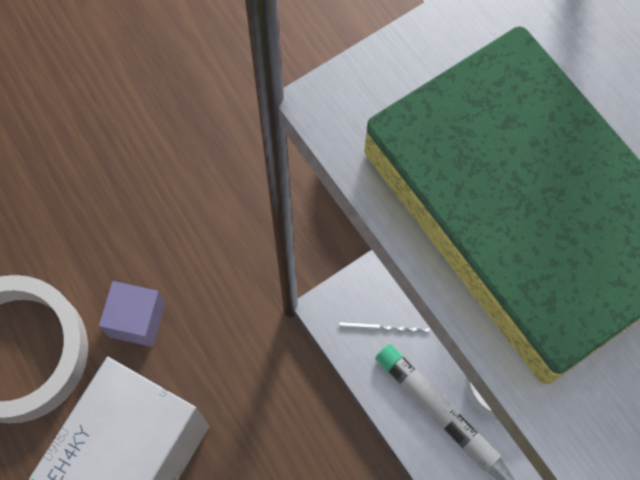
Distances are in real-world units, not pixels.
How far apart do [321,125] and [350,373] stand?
30.7cm

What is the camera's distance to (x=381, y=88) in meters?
0.377

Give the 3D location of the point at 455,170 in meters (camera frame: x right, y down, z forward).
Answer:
(0.047, -0.024, 0.338)

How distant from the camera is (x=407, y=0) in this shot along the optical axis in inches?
30.01

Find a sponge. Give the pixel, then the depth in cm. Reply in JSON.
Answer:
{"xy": [521, 198], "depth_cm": 33.5}

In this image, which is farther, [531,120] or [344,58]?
[344,58]

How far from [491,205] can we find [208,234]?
1.279 ft

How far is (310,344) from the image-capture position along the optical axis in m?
0.671

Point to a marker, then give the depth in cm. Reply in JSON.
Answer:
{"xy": [443, 413], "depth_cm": 62.4}

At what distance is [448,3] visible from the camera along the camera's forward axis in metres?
0.390

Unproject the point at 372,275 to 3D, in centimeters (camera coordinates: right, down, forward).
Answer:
(3.6, 2.5, 67.0)

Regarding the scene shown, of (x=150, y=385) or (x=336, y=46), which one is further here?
(x=336, y=46)

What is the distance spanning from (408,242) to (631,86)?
0.361 feet

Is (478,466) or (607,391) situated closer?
(607,391)

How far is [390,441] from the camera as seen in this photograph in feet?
2.075

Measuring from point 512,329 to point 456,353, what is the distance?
0.028 metres

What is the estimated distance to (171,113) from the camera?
72.9 cm

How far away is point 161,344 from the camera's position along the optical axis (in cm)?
67.1

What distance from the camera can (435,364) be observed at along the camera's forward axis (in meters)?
0.649
